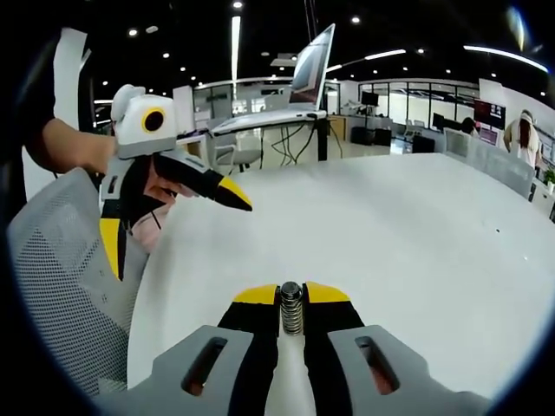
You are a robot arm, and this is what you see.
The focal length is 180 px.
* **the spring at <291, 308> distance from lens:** 106mm
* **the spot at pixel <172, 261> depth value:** 206mm
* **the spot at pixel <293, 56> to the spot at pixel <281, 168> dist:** 5047mm
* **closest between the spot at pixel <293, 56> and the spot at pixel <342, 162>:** The spot at pixel <342, 162>
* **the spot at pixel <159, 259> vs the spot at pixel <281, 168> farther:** The spot at pixel <281, 168>
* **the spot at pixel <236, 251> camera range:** 225mm
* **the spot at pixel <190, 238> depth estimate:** 250mm
